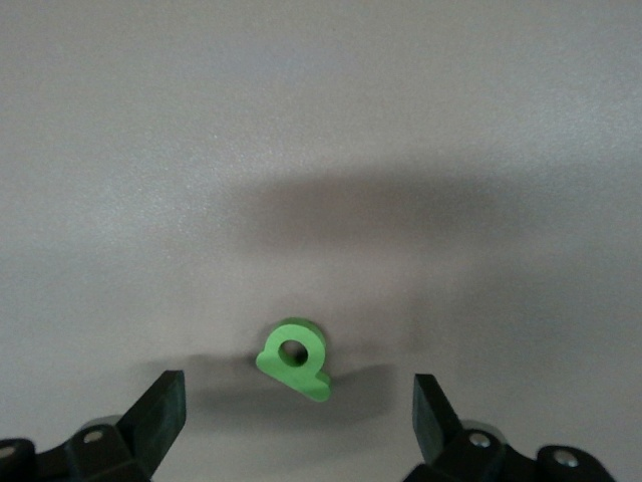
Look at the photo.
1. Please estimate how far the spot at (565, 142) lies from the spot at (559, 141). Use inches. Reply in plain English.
0.1 inches
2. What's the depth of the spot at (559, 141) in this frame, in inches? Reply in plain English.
Roughly 5.8 inches.
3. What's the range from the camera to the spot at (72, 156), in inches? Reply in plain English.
Around 6.0 inches.
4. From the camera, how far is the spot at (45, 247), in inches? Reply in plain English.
Roughly 6.1 inches.
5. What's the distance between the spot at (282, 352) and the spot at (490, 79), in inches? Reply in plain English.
I'd say 5.2 inches.
